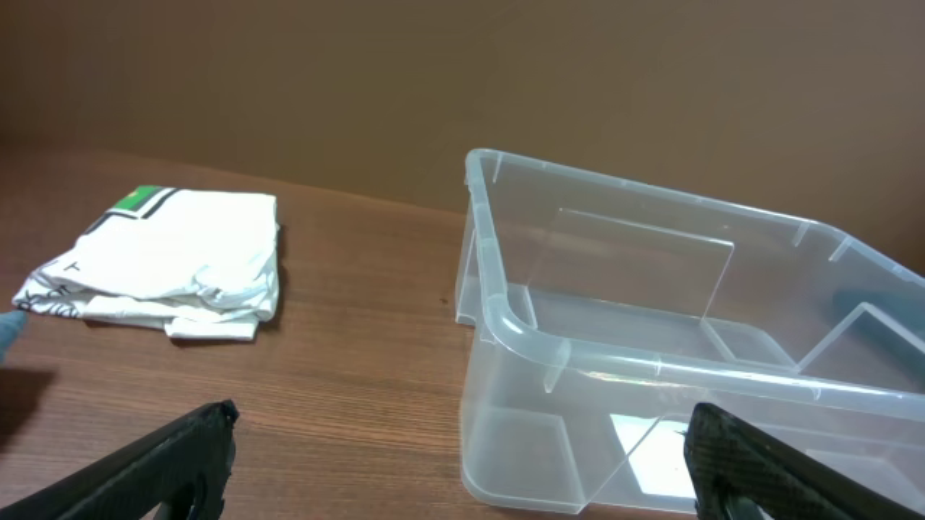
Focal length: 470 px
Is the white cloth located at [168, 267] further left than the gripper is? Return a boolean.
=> true
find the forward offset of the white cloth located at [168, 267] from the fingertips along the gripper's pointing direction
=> 240 mm
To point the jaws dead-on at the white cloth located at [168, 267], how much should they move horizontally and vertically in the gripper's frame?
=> left: 222 mm and down: 86 mm
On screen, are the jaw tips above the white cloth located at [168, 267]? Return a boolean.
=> false
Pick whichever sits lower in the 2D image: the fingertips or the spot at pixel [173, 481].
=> the spot at pixel [173, 481]
